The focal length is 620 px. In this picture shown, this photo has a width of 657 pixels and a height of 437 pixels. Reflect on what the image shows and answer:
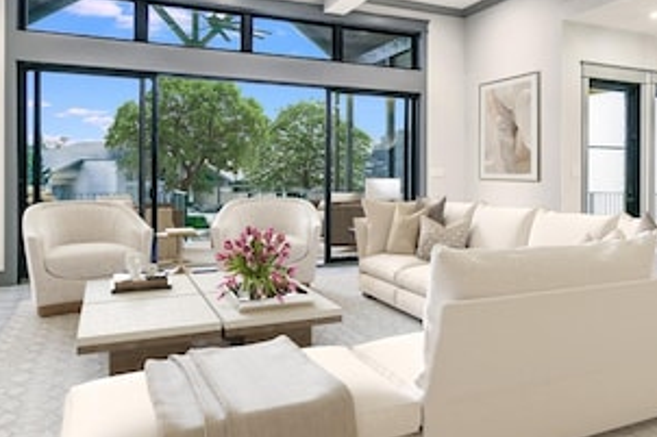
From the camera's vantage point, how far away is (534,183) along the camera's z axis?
633cm

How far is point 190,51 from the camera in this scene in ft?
21.7

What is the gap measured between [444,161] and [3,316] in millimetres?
4644

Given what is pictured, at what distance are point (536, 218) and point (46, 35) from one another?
15.7 feet

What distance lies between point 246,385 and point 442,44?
6.19 meters

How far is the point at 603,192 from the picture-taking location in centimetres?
685

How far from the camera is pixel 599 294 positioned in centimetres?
225

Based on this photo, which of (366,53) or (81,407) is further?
(366,53)

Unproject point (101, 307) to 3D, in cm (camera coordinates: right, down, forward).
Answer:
(-120, 46, 383)

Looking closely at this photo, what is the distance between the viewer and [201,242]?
7.84 meters

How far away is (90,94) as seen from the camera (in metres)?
6.57

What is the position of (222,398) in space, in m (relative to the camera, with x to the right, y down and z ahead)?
(-0.29, 0.53, 2.04)

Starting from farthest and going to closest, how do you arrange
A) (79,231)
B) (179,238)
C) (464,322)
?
(179,238)
(79,231)
(464,322)

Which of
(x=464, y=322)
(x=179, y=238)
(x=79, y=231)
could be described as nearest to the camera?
(x=464, y=322)

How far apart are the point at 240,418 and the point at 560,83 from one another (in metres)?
5.12

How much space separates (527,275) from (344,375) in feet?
2.42

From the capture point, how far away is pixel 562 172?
19.6 ft

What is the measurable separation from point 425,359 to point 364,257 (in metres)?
3.25

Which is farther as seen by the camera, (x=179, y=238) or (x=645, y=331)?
(x=179, y=238)

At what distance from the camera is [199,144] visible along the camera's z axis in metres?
7.14

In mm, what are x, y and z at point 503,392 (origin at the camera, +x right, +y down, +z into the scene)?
(644, 622, 2250)

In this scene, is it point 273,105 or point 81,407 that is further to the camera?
point 273,105

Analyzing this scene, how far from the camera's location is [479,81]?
7242mm
